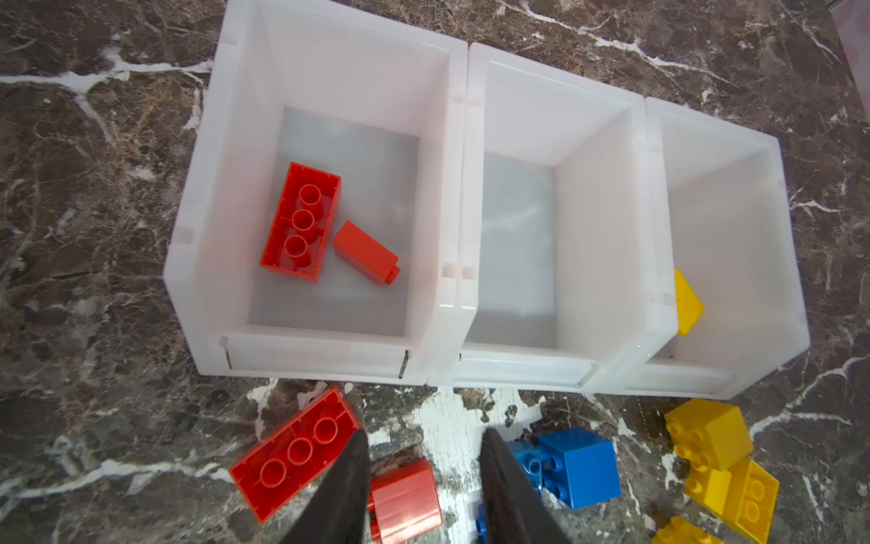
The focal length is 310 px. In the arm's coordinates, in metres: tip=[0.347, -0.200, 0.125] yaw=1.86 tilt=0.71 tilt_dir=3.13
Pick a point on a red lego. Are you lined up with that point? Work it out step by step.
Red lego: pixel (294, 250)
Spot straight below the gripper: (378, 391)
Offset right in the picture ≈ -0.056 m
Offset up in the picture ≈ 0.083 m
Picture right, in the arm's axes = (cos(yaw), sin(yaw)) = (cos(1.86), sin(1.86)) = (-0.285, 0.958)
Picture up, in the arm's axes = (-sin(yaw), cos(yaw)) = (-0.958, -0.285)
Move = offset right · picture right + offset up · picture up = -0.056 · (-0.285, 0.958) + 0.083 · (-0.958, -0.285) = (-0.064, -0.077) m
Goal = tip + move = (0.347, -0.200) + (-0.064, -0.077) = (0.283, -0.277) m
Distance to move = √((-0.064)² + (-0.077)²) = 0.100 m
Lined up (within 0.02 m)? 0.100 ≥ 0.02, so no
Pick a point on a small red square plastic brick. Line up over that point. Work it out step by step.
Small red square plastic brick: pixel (288, 459)
Spot straight below the gripper: (378, 391)
Offset right in the picture ≈ -0.051 m
Offset up in the picture ≈ -0.029 m
Picture right, in the arm's axes = (cos(yaw), sin(yaw)) = (cos(1.86), sin(1.86)) = (-0.285, 0.958)
Picture up, in the arm's axes = (-sin(yaw), cos(yaw)) = (-0.958, -0.285)
Move = offset right · picture right + offset up · picture up = -0.051 · (-0.285, 0.958) + (-0.029) · (-0.958, -0.285) = (0.042, -0.041) m
Goal = tip + move = (0.347, -0.200) + (0.042, -0.041) = (0.389, -0.241) m
Distance to move = √(0.042² + (-0.041)²) = 0.059 m
Lined up before the move (within 0.02 m)? 0.059 ≥ 0.02, so no
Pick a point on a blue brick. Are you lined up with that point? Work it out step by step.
Blue brick: pixel (581, 474)
Spot straight below the gripper: (378, 391)
Offset right in the picture ≈ 0.128 m
Offset up in the picture ≈ -0.048 m
Picture right, in the arm's axes = (cos(yaw), sin(yaw)) = (cos(1.86), sin(1.86)) = (-0.285, 0.958)
Picture up, in the arm's axes = (-sin(yaw), cos(yaw)) = (-0.958, -0.285)
Move = offset right · picture right + offset up · picture up = 0.128 · (-0.285, 0.958) + (-0.048) · (-0.958, -0.285) = (0.010, 0.136) m
Goal = tip + move = (0.347, -0.200) + (0.010, 0.136) = (0.357, -0.064) m
Distance to move = √(0.010² + 0.136²) = 0.136 m
Lined up (within 0.02 m)? 0.136 ≥ 0.02, so no
